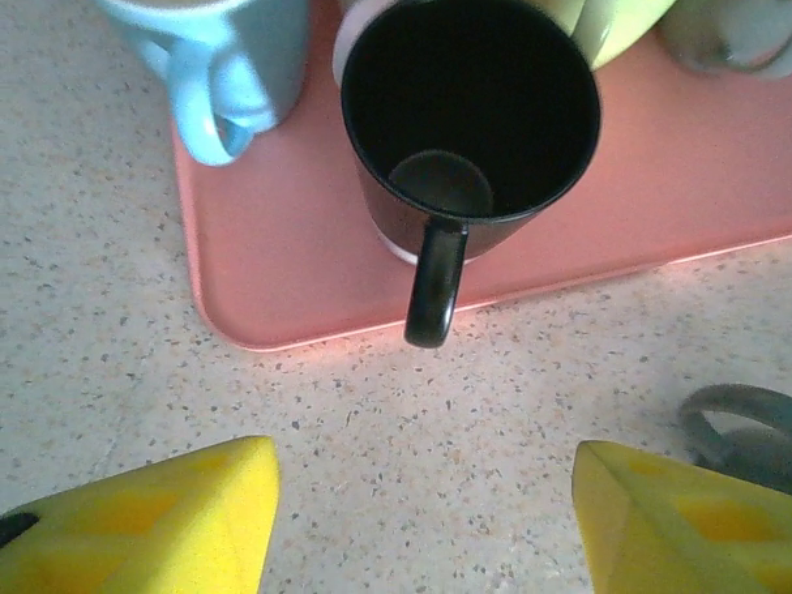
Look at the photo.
Question: gap between jaw tips and the pink tray at <709, 166>? No need to be exact.
Answer: ~11 inches.

Question: I want to know the distance between the gripper fingertips and the light-blue mug at <218, 31>. No need to be exact.
Answer: ~6 inches.

Question: Are you pointing at the black mug at <471, 103> closely enough that the miss is under 1.2 inches? (Y/N)
Answer: N.

Question: How far in the gripper's pointing direction does the black mug at <471, 103> lie beyond the fingertips? No need to be exact.
Answer: ~7 inches.

